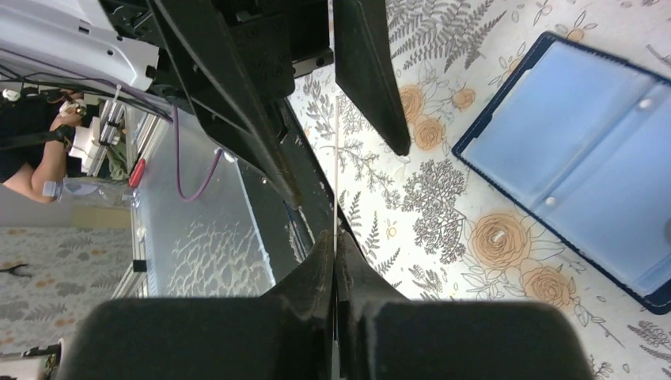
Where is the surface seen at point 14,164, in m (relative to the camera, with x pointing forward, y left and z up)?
(1.357, 1.300, 0.119)

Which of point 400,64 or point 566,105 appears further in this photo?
point 400,64

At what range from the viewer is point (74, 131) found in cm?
121.0

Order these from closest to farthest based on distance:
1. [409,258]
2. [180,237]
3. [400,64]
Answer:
1. [409,258]
2. [400,64]
3. [180,237]

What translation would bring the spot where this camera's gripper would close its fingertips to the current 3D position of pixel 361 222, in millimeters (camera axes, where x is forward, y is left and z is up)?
(183, -22, -10)

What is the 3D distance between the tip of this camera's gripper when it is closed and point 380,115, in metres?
0.068

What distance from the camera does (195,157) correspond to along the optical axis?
63.6cm

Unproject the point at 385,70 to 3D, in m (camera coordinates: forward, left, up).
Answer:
(0.162, -0.022, 0.058)

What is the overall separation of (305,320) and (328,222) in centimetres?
32.0

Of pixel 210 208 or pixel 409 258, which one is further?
pixel 210 208

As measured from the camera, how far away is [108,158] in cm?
127.5

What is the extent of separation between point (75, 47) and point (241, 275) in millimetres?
316

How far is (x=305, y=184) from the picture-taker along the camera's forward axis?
0.399 m

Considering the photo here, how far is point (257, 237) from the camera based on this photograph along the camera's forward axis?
44.7 centimetres

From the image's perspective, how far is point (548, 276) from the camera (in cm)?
21.7

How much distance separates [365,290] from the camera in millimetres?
79

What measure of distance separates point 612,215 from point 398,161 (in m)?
0.165

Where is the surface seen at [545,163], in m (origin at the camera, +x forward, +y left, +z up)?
(0.218, -0.132, 0.020)

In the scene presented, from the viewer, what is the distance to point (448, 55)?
294mm

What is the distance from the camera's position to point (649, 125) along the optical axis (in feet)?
0.606

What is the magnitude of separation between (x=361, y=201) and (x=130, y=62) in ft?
0.947

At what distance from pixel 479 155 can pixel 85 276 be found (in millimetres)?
2213

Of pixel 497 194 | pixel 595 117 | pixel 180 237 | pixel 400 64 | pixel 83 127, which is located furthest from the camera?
pixel 83 127

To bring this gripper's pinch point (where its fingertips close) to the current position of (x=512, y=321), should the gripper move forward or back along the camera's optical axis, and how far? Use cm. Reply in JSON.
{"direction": "back", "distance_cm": 11.8}

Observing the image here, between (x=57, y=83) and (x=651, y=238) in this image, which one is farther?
(x=57, y=83)

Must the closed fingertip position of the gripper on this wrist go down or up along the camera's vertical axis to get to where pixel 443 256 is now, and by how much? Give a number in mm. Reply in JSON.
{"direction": "down", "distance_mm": 31}

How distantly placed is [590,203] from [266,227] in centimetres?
33.9
